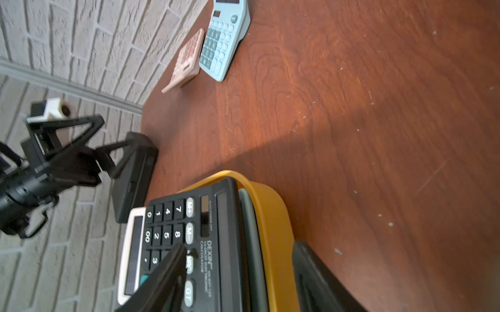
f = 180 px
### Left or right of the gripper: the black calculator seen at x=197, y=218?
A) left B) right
A)

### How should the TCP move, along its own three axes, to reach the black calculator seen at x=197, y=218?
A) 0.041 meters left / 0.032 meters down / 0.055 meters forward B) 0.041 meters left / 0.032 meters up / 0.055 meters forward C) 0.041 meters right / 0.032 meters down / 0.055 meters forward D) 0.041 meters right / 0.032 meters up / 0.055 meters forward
A)

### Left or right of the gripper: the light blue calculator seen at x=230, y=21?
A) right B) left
B)

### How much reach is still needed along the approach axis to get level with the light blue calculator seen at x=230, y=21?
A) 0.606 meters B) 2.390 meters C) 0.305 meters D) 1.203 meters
C)

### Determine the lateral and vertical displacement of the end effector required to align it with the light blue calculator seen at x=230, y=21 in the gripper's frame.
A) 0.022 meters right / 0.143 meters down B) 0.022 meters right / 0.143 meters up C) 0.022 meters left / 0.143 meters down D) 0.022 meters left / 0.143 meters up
D)

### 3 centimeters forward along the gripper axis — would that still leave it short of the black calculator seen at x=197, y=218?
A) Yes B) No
A)

